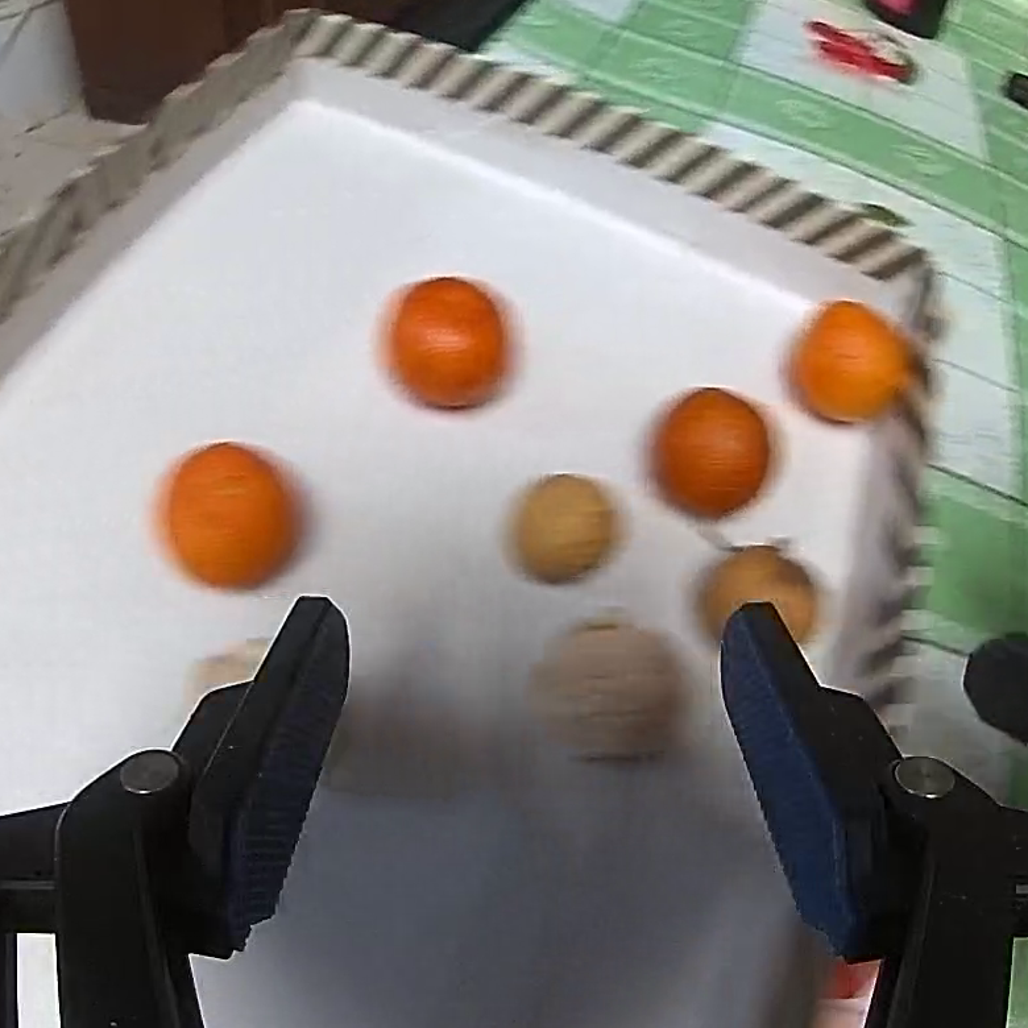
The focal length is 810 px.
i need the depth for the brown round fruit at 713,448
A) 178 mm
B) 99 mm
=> A)
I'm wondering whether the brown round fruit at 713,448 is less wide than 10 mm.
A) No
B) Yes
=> A)
